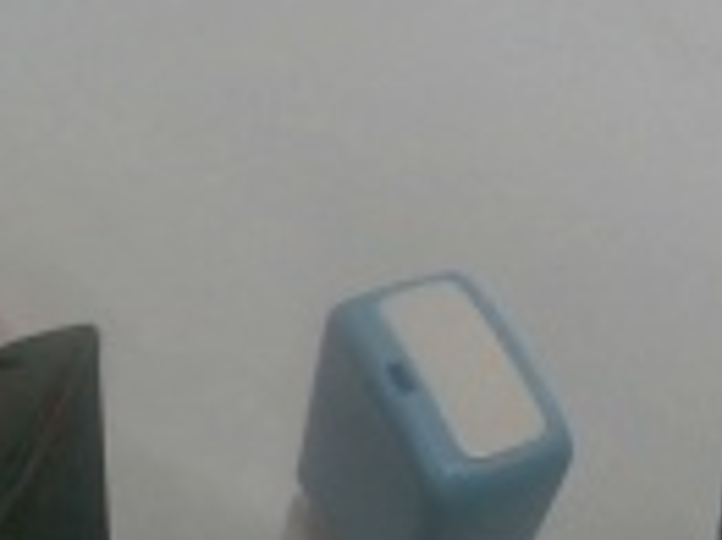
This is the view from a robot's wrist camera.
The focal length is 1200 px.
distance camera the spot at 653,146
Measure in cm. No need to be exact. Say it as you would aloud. twenty-two centimetres
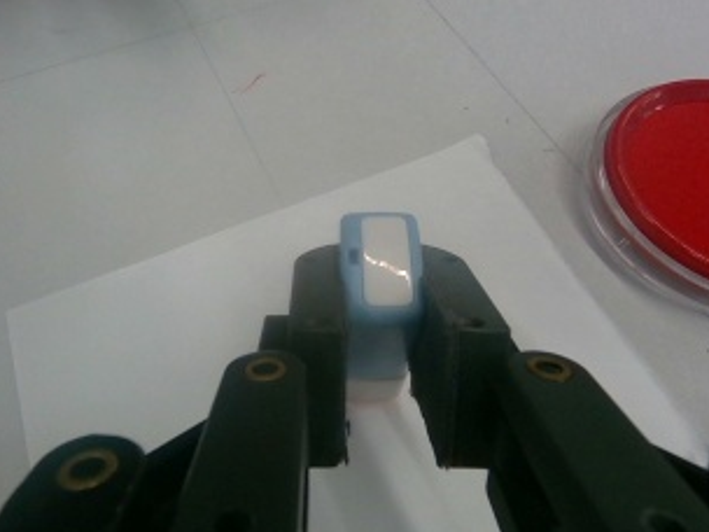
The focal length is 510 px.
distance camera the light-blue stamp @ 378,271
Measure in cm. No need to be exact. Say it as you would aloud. eight centimetres
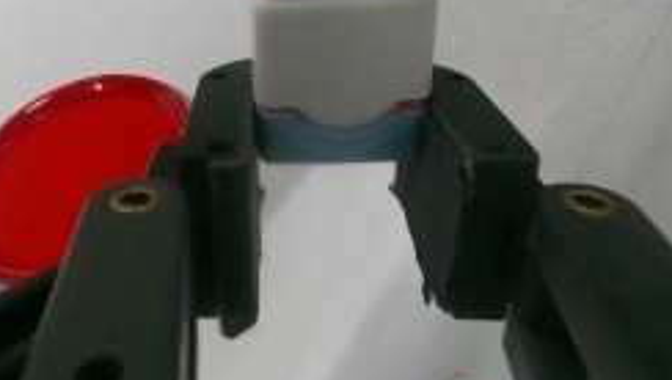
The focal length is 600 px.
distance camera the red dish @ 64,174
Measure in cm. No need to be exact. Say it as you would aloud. seventeen centimetres
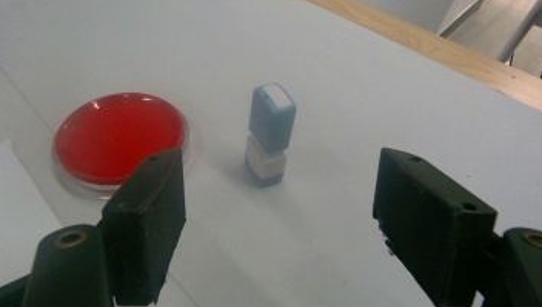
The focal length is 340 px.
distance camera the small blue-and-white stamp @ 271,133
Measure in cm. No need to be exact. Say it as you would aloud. seventeen centimetres
